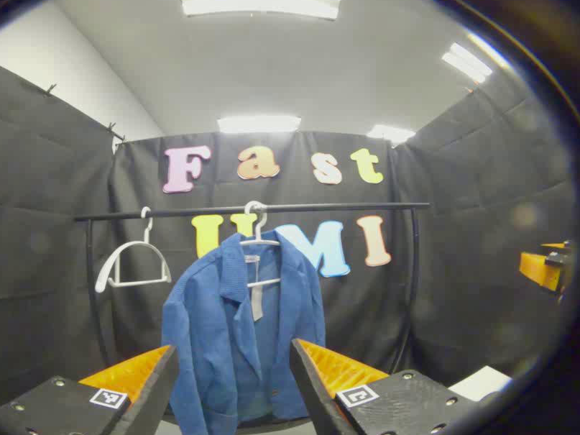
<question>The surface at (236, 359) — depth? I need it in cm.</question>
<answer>38.9</answer>
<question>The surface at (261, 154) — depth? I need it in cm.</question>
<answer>129.9</answer>
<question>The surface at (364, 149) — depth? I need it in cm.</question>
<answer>135.2</answer>
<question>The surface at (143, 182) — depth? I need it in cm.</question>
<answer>106.9</answer>
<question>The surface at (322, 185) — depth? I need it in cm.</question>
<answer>128.7</answer>
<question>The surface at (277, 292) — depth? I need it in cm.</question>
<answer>53.3</answer>
